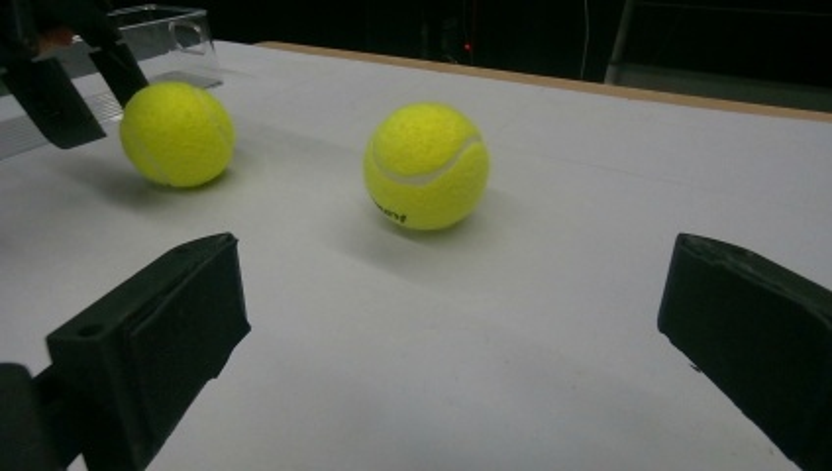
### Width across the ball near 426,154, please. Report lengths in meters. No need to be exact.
0.06

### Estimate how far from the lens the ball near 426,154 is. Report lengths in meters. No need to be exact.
0.20

